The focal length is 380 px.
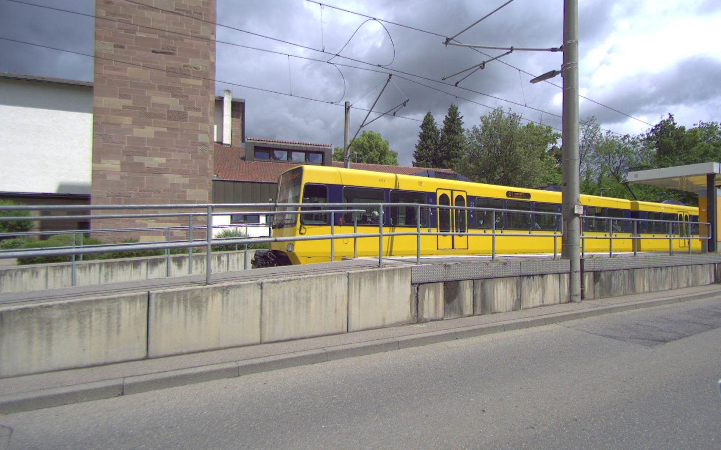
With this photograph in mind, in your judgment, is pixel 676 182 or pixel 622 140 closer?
pixel 676 182

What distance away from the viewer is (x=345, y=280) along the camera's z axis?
5.24 m

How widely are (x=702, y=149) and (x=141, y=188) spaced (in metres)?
46.3

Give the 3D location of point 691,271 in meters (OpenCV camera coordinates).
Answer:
(9.44, 1.28, 10.83)

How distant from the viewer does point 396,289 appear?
5.65 meters

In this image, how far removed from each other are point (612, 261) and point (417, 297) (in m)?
5.56

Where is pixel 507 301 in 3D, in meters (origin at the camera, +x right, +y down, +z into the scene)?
(2.63, 1.33, 6.85)

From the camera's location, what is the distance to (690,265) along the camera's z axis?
1076 cm

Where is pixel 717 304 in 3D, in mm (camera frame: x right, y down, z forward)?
(7697, 1650, 8178)

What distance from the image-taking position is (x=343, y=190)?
1417 cm

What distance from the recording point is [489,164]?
26.6m

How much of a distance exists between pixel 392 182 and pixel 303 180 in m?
3.06

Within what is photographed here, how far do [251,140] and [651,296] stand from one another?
89.9ft

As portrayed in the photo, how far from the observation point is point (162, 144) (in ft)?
62.3

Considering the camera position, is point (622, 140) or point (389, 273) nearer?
point (389, 273)

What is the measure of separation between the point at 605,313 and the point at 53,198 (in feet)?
112

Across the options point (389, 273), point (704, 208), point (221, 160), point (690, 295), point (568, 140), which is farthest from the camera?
point (221, 160)

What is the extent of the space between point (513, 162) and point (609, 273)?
1943 cm

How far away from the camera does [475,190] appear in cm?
1428

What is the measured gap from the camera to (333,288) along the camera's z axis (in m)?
5.15

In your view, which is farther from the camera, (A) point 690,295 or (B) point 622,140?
(B) point 622,140

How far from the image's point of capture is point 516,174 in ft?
82.9

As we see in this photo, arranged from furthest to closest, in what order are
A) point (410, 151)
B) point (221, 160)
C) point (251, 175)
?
point (410, 151) → point (221, 160) → point (251, 175)
